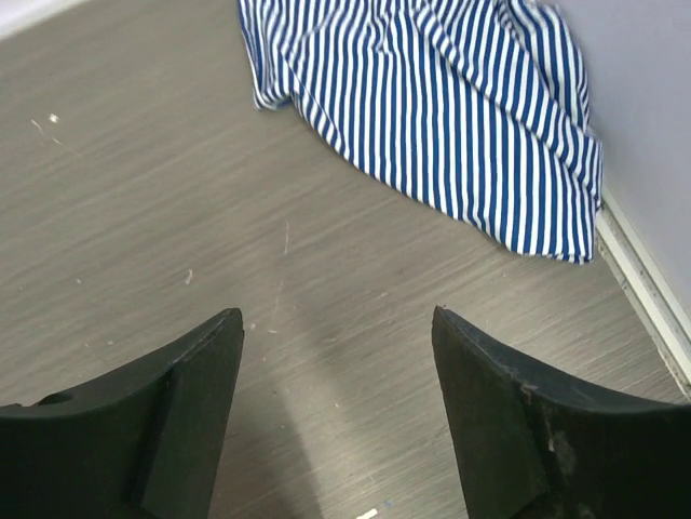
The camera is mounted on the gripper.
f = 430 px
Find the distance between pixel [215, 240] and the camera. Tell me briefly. About 37.5 centimetres.
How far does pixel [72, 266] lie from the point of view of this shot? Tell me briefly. Maybe 37.8 centimetres.
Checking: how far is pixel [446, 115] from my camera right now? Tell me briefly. It's 35.9 centimetres away.
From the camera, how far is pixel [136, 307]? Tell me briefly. 36.9 centimetres or so.
